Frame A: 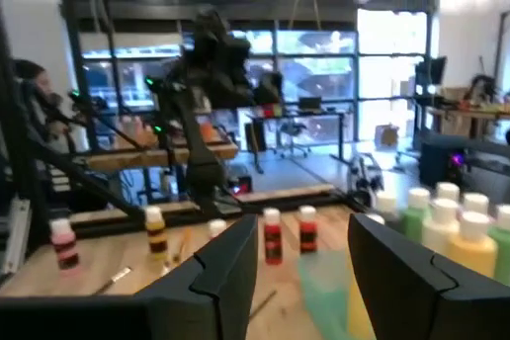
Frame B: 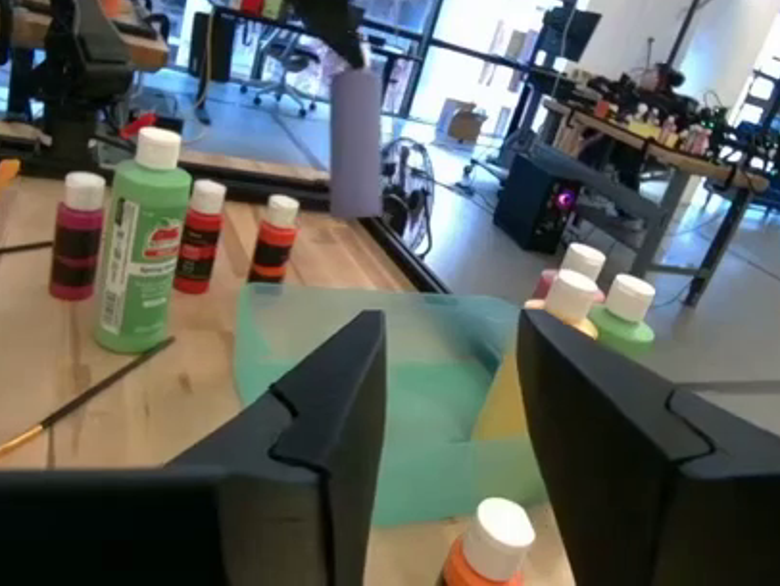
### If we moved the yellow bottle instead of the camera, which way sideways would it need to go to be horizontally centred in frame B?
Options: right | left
left

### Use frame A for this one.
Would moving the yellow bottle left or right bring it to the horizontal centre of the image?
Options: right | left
left

